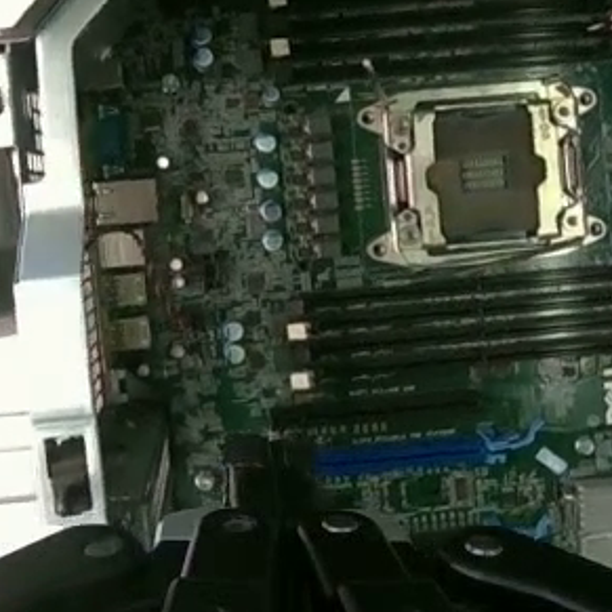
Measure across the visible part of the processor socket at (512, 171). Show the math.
Actual size ≈ 8.3 cm
Opposite edges: (388, 181), (581, 166)
Apparent size = √((581 - 388)² + (181 - 166)²) = 194 px
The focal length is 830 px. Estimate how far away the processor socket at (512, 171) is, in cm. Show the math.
Depth = focal length · actual size / apparent size = 830 · 8.3 / 194 = 35.5 cm
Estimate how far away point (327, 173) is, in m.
0.347
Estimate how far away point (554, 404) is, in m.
0.357
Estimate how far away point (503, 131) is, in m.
0.352
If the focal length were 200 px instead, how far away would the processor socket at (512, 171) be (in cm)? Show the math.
Depth = focal length · actual size / apparent size = 200 · 8.3 / 194 = 8.6 cm
